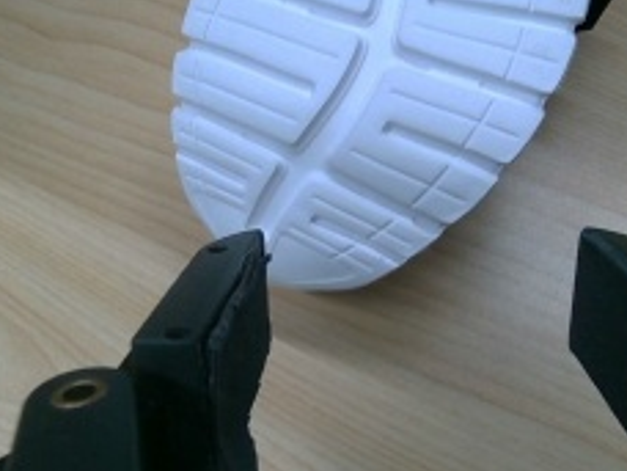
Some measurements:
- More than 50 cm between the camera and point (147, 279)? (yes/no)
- no
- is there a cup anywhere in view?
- no, there's no cup in view.
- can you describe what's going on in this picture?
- a white shoe sole with a grooved tread is facing the camera, resting over a pale surface with wood grain. dark gripper fingers come in from the left and right, and they aren't holding the shoe.
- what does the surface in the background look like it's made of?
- light-coloured wood
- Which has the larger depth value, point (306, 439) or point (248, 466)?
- point (306, 439)
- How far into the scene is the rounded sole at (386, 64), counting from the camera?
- 14.7 cm
